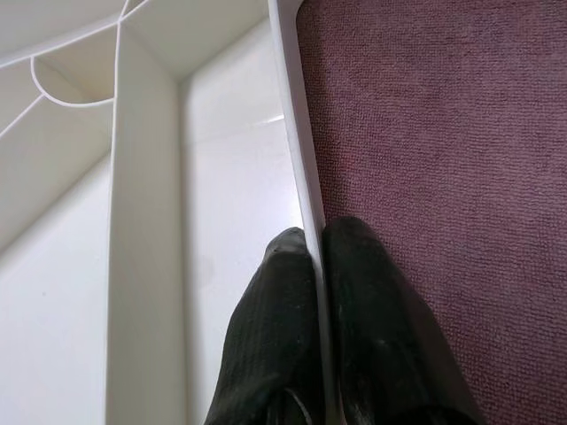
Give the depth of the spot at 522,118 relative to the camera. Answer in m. Approx. 0.103 meters.
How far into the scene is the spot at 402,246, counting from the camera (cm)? Approx. 10.4 centimeters.
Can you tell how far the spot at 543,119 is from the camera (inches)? Approx. 4.0 inches.
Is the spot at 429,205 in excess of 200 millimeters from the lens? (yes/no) No.
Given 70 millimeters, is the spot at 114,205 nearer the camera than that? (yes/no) No.
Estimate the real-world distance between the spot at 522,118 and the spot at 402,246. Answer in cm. Approx. 5.1 centimeters.
